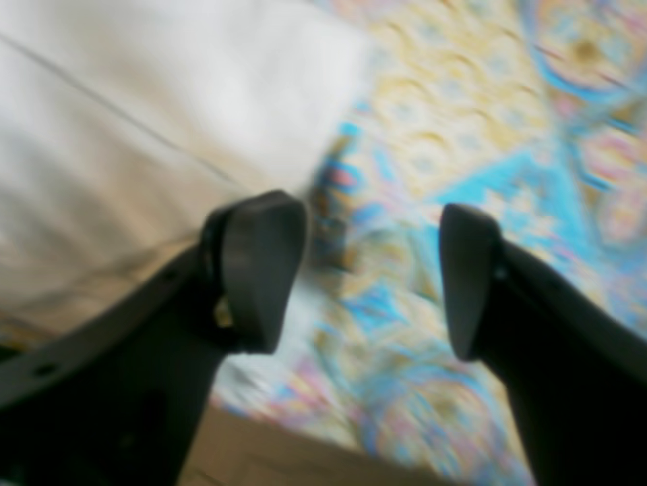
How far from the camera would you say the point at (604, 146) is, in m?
0.192
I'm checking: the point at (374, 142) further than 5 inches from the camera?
yes
